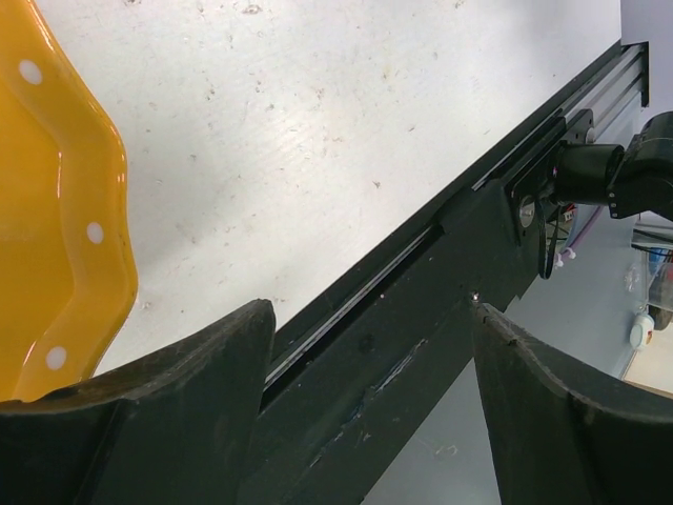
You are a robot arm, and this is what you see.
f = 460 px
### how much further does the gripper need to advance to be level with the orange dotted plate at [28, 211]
Something like 0.013 metres.

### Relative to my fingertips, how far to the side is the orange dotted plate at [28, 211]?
Roughly 0.102 metres to the left.

